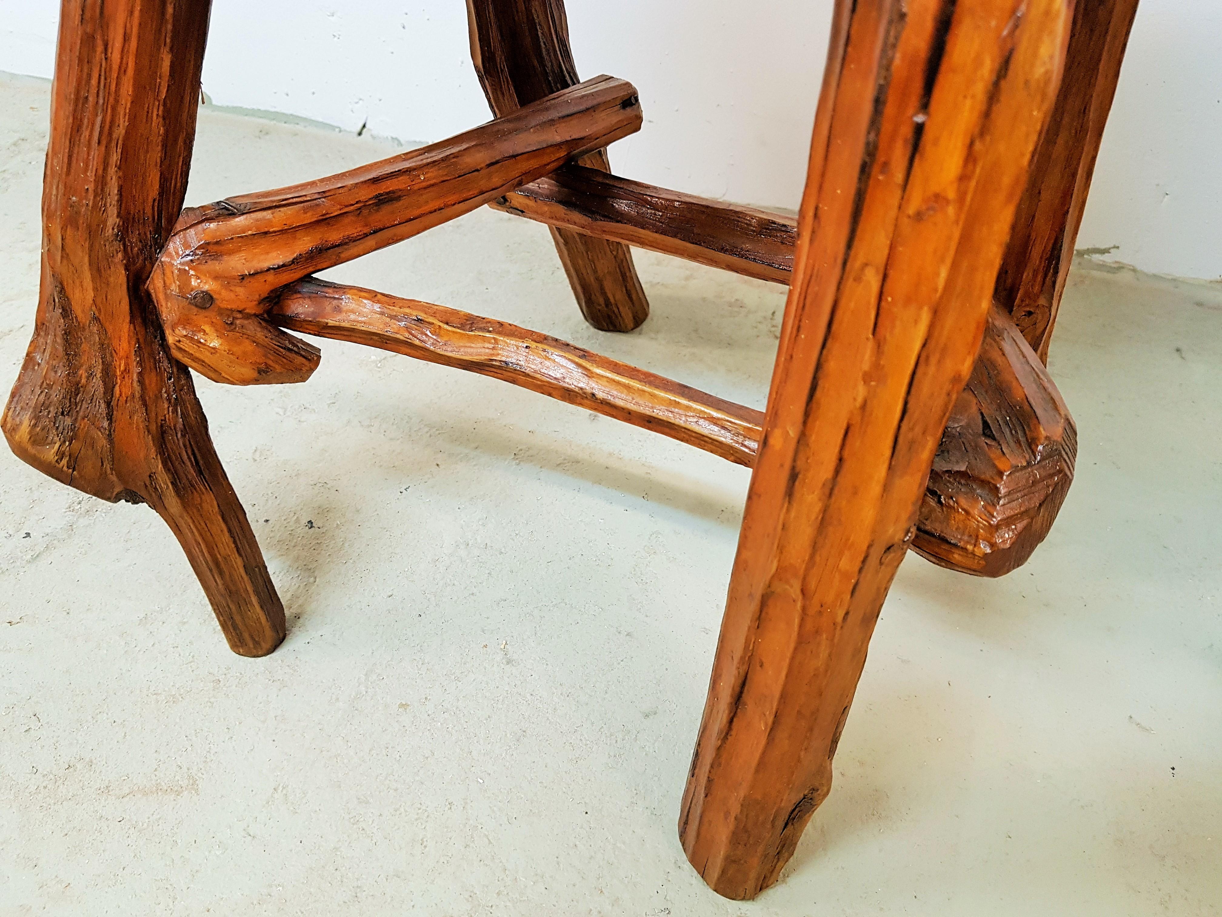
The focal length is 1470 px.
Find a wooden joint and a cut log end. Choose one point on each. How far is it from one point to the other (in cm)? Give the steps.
Wooden joint: at (351, 226), depth ≈ 82.4 cm
Cut log end: at (997, 462), depth ≈ 67.7 cm
Difference across the image ≈ 35.0 cm
Depth difference = 82.4 - 67.7 = 14.7 cm
Straight-line distance = √(difference across the image² + depth difference²) = √(35.0² + 14.7²) = 38.0 cm
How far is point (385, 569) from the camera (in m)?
1.012
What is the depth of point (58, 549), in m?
1.029
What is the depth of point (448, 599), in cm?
98.7
